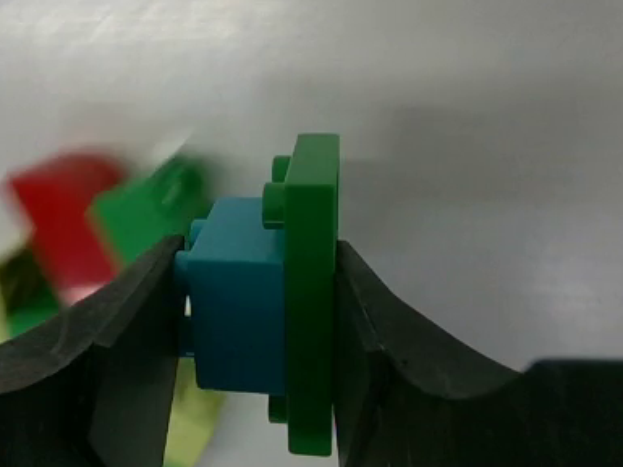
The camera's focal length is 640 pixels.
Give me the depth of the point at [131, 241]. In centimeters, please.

16.1

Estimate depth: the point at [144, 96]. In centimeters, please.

17.7

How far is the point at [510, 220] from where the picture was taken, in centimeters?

18.4

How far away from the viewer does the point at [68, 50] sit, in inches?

6.8

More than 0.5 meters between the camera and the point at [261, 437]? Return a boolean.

False

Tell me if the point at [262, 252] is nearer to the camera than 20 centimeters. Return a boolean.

True

